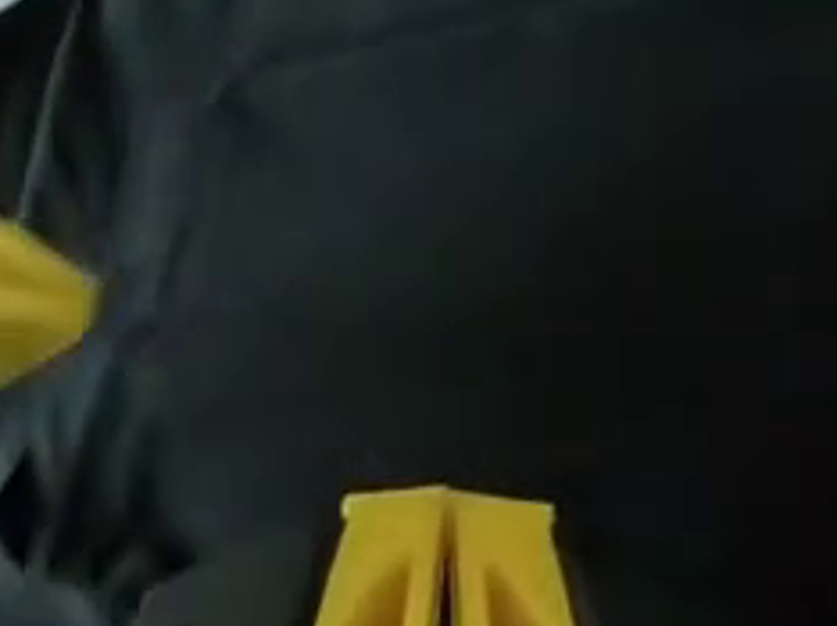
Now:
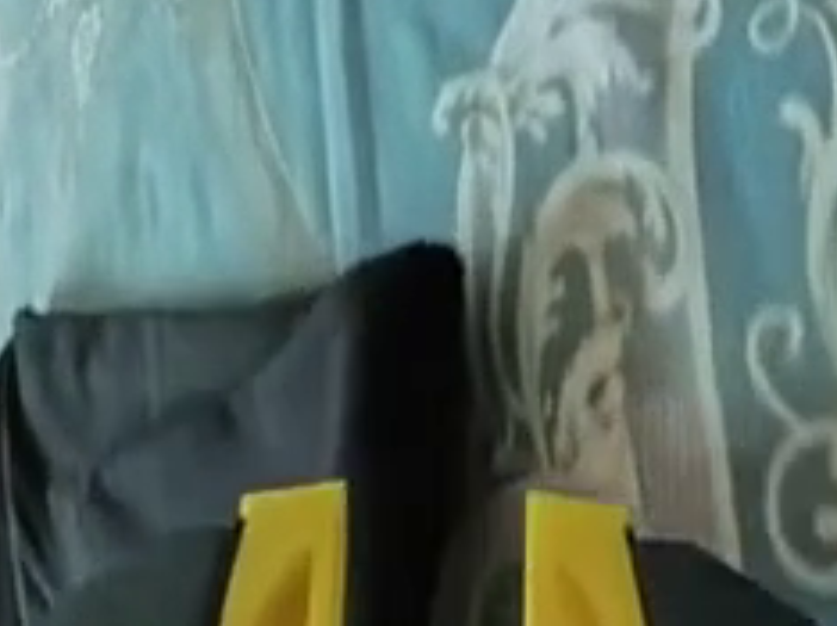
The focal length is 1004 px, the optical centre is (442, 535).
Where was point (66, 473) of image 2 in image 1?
[167, 87]
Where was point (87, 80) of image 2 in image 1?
out of view
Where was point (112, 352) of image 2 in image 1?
out of view
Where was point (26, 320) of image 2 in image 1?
out of view
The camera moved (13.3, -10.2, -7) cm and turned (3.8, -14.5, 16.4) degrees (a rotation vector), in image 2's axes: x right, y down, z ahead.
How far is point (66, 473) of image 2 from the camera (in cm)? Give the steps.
Same point in image 1: (167, 87)
Lens distortion: too large to triangulate
Estimated depth ~ 47.7 cm
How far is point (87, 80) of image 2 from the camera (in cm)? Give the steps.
Same point in image 1: out of view, so can't triangulate
Estimated depth ~ 50.8 cm
